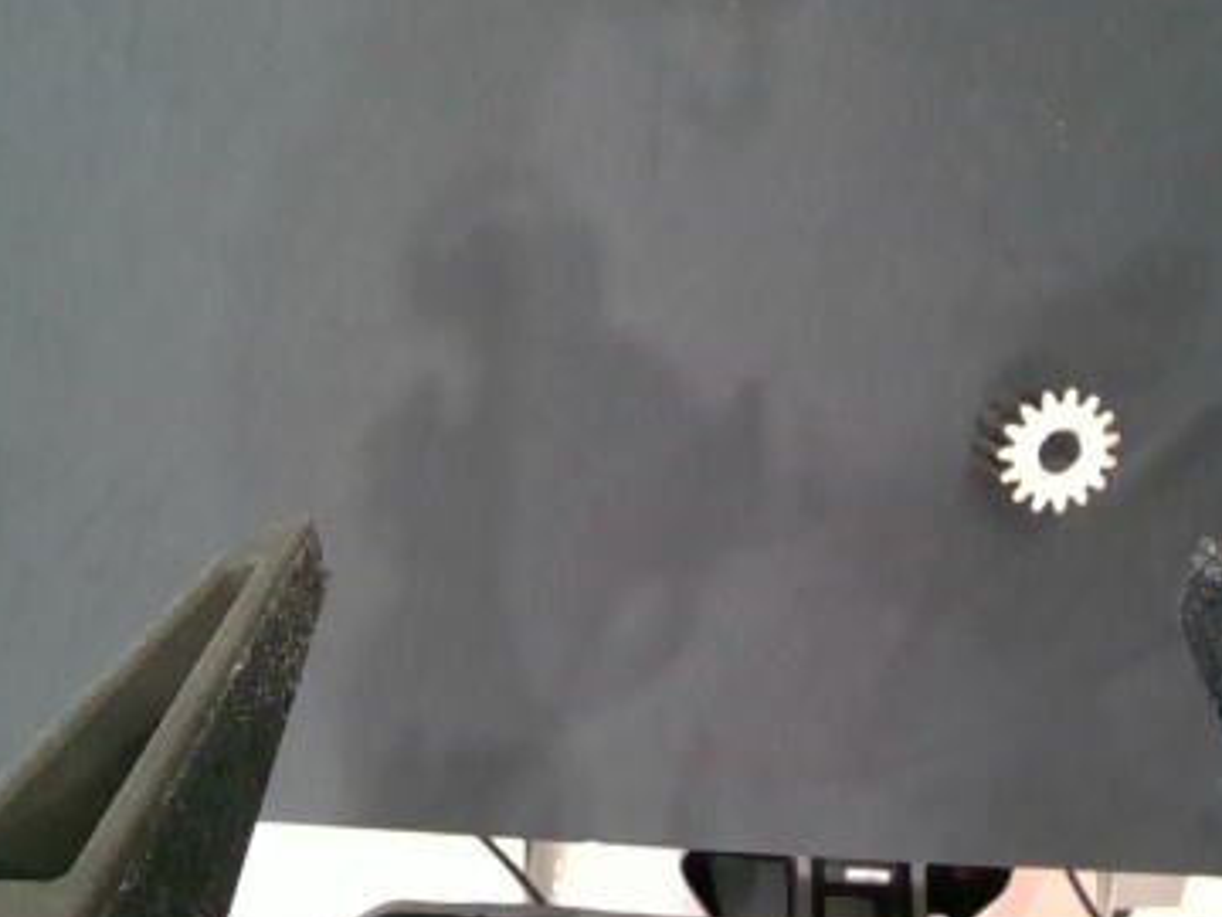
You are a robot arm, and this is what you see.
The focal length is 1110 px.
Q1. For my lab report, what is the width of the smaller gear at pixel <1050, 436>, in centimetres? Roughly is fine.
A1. Probably around 5 centimetres.

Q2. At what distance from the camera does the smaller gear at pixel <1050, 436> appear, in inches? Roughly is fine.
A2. 15 inches from the camera.

